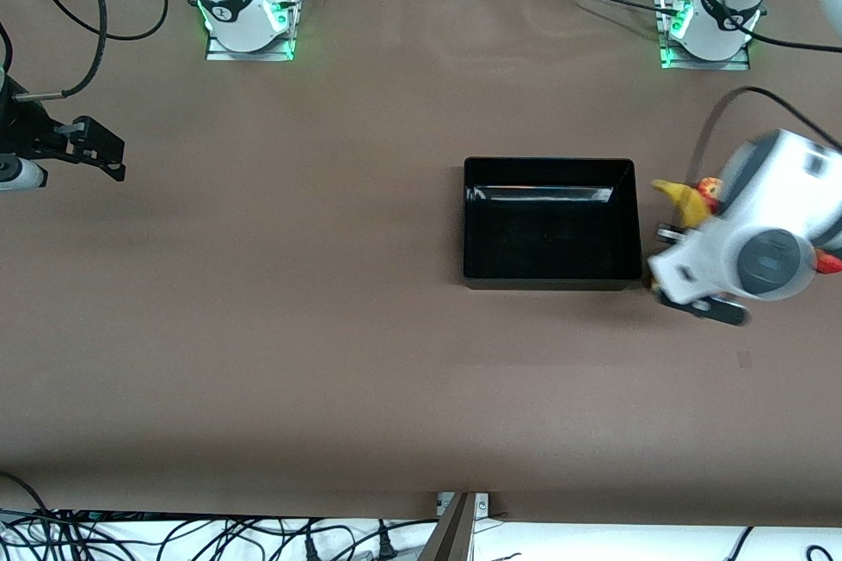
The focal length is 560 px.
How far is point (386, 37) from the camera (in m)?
1.273
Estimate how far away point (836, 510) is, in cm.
96.4
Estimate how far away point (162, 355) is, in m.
1.046
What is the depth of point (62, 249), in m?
1.113
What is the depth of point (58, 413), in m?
1.010
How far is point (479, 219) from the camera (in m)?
1.136
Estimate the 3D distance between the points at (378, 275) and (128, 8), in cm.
89.0
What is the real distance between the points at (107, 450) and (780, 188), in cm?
112.6
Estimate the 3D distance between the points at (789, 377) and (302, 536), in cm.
91.2
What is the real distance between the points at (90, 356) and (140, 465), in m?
0.230
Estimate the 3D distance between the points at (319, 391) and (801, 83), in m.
1.204
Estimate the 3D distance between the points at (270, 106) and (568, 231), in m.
0.696
